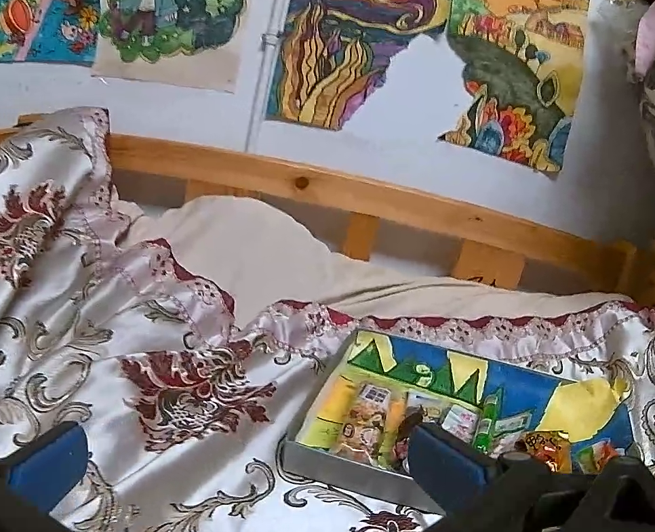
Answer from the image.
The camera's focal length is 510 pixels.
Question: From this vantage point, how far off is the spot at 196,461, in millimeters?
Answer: 367

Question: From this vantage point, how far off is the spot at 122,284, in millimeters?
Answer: 531

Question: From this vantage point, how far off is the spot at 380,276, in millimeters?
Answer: 736

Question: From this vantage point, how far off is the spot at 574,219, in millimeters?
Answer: 849

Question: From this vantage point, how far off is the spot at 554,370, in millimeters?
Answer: 633

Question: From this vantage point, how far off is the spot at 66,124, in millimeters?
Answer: 601

